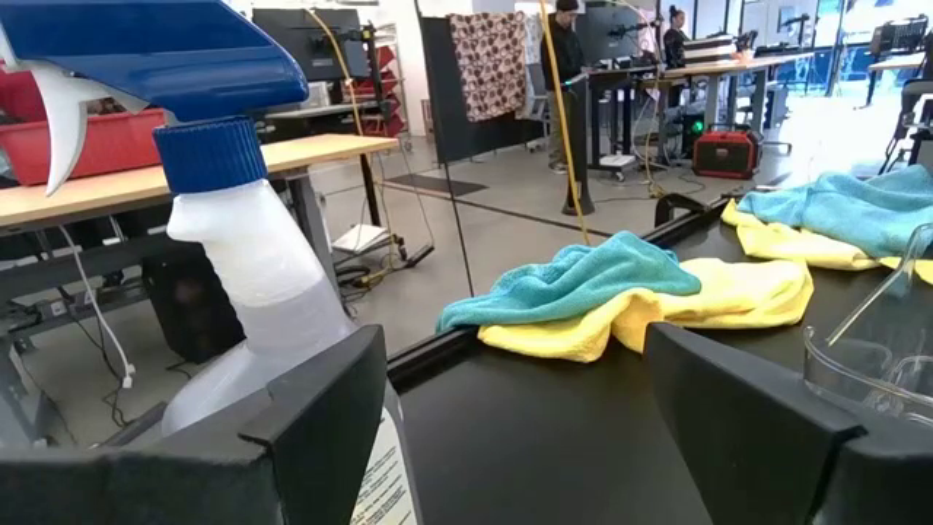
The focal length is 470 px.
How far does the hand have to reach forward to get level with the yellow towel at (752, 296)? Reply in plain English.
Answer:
Around 30.9 centimetres to go.
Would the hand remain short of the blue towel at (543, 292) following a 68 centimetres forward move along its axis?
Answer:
no
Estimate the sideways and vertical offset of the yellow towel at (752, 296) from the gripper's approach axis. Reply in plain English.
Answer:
Go 25.4 centimetres to the right and 12.1 centimetres down.
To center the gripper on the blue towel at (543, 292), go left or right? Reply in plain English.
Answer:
The answer is right.
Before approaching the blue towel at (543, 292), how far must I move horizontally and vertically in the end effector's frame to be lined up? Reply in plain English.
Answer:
To center the blue towel at (543, 292) on the tool axis, the gripper moves 5.8 centimetres to the right and 12.3 centimetres down.
